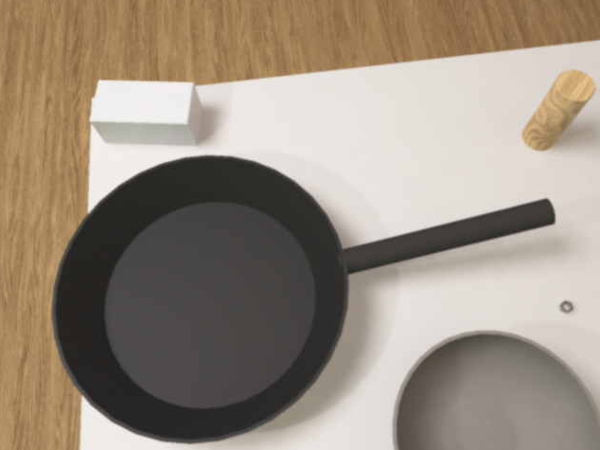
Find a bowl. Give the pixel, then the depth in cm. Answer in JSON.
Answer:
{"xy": [499, 434], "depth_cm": 41.0}

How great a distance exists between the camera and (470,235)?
0.415 meters

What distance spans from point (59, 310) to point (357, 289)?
0.815 feet

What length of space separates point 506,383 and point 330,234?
186 millimetres

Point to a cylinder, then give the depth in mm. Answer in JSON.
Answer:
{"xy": [558, 109], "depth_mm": 453}

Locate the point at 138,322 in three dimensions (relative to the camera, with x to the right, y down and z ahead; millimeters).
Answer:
(-140, 85, 455)

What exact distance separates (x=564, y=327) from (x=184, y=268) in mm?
336

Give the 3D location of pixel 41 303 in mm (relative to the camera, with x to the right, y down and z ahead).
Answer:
(-585, 178, 1186)

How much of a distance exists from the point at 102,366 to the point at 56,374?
81.2cm

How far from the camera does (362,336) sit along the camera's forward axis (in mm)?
448

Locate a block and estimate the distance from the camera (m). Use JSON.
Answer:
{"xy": [147, 113], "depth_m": 0.493}

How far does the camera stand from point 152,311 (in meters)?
0.459

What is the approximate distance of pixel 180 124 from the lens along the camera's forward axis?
490 mm

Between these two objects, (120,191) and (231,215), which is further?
(231,215)

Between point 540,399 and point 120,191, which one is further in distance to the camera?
point 120,191

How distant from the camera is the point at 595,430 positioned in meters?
0.369

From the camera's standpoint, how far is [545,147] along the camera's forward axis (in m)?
0.504

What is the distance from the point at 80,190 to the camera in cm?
129.3

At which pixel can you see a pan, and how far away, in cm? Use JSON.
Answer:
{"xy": [220, 294], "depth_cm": 46.3}

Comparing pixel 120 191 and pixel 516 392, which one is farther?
pixel 120 191

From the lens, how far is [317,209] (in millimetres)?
447
